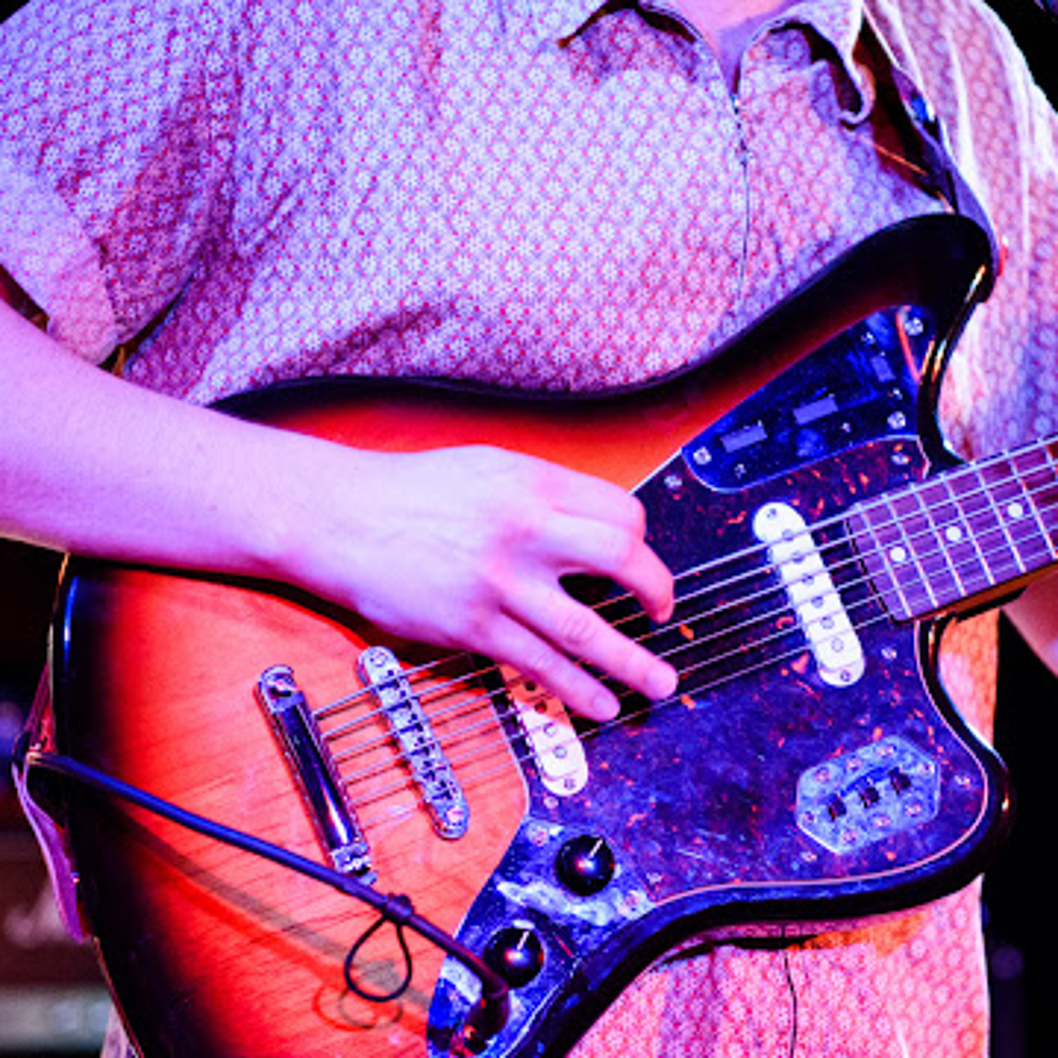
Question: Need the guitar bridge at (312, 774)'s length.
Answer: Roughly 0.091 m.

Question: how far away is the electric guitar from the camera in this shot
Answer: Roughly 1.106 m.

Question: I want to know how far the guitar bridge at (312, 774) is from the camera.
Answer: Roughly 1.072 m.

